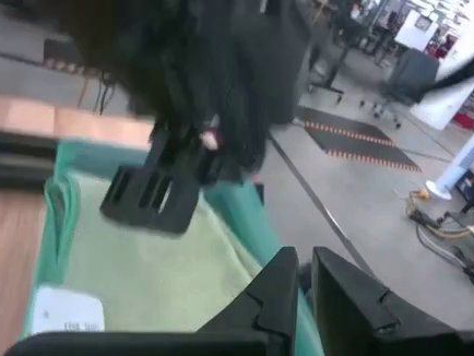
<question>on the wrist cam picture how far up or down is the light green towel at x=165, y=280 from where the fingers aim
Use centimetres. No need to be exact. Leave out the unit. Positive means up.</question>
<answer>-12</answer>
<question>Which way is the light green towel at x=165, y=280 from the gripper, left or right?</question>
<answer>left</answer>
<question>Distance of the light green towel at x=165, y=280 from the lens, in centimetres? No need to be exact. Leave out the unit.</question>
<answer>32</answer>
